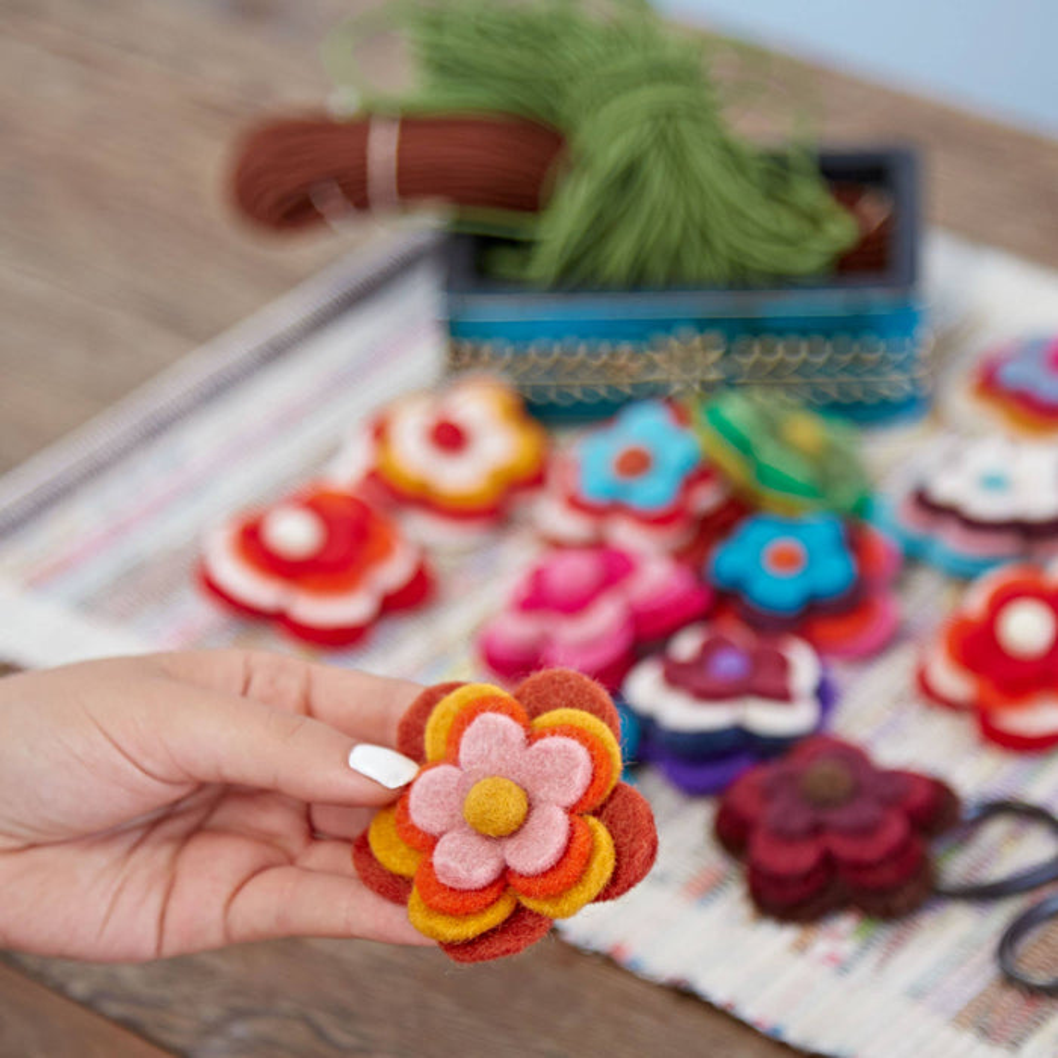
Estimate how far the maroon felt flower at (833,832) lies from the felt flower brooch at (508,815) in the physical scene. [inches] 4.9 inches
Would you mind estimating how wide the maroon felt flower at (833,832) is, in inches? 2.5 inches
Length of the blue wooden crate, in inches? 6.1 inches
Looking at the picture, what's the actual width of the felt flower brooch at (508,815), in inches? 2.8 inches
